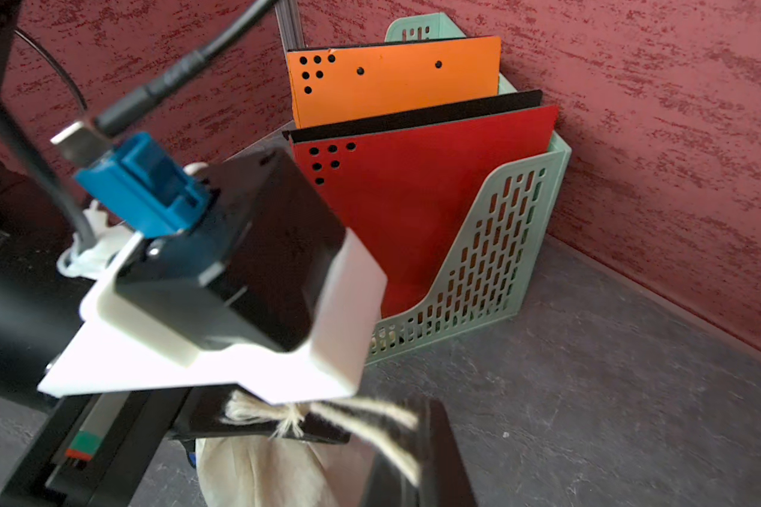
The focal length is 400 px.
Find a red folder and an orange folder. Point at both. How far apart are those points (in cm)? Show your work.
Red folder: at (422, 204), depth ~ 38.6 cm
Orange folder: at (392, 79), depth ~ 44.8 cm
Difference across the image ~ 13.1 cm
Depth difference = 44.8 - 38.6 = 6.2 cm
Straight-line distance = sqrt(difference across the image**2 + depth difference**2) = sqrt(13.1**2 + 6.2**2) = 14.5 cm
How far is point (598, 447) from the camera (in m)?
0.455
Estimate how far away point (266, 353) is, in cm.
7.8
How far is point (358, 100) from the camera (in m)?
0.453
